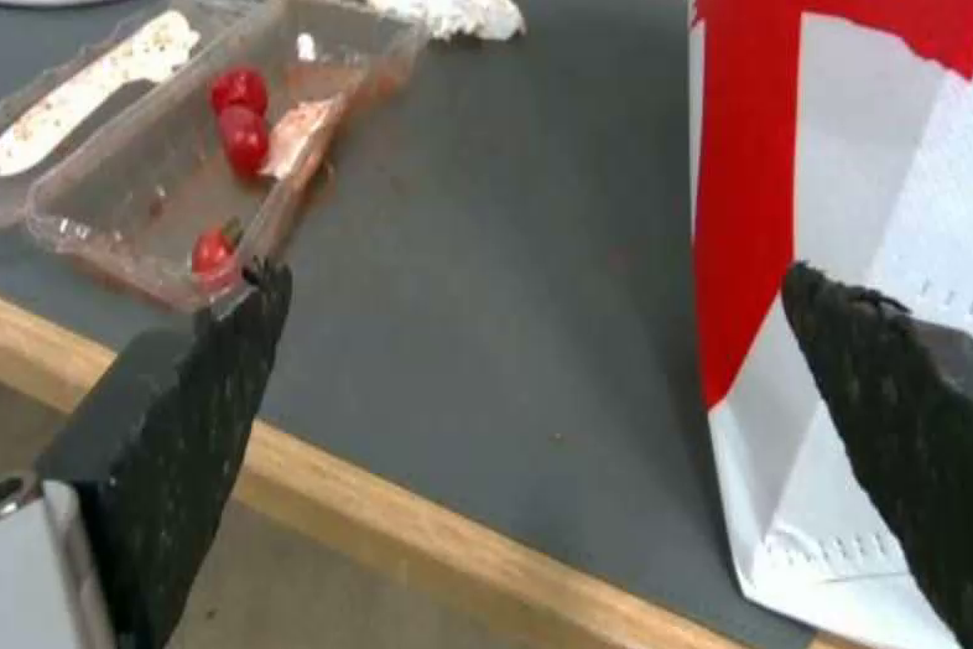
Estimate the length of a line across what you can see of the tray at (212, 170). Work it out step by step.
True size: about 20.1 cm
Edge pixels: (92, 268), (400, 19)
Apparent size = sqrt((400 - 92)^2 + (268 - 19)^2) = 396 px
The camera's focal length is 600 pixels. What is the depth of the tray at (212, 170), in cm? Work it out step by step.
Depth = focal length * true size / apparent size = 600 * 20.1 / 396 = 30.5 cm
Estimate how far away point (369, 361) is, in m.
0.241
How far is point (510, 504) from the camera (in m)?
0.207
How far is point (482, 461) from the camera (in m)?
0.217
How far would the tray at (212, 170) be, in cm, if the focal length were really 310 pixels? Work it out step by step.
Depth = focal length * true size / apparent size = 310 * 20.1 / 396 = 15.7 cm
